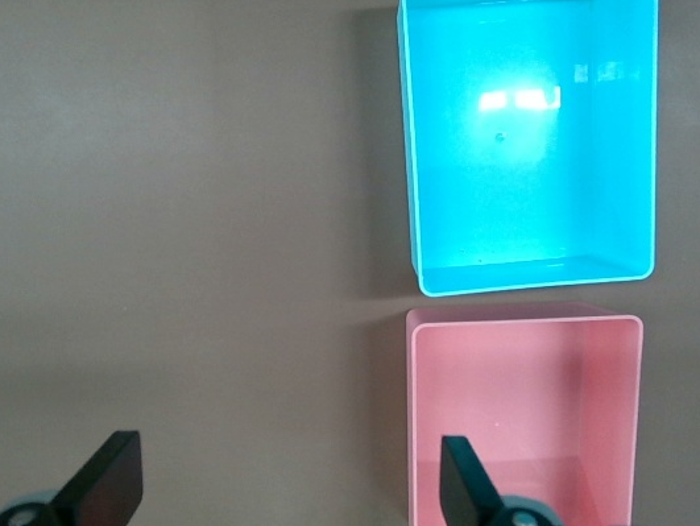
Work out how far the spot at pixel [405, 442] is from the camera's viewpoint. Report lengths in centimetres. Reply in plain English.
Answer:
The spot at pixel [405, 442] sits 65.5 cm from the camera.
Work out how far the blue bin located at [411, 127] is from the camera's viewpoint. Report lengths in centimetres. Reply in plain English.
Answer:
The blue bin located at [411, 127] sits 50.5 cm from the camera.
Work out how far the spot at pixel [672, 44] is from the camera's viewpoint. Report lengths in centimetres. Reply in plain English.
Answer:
The spot at pixel [672, 44] sits 59.2 cm from the camera.
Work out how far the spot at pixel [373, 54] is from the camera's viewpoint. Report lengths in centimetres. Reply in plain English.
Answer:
The spot at pixel [373, 54] sits 58.2 cm from the camera.
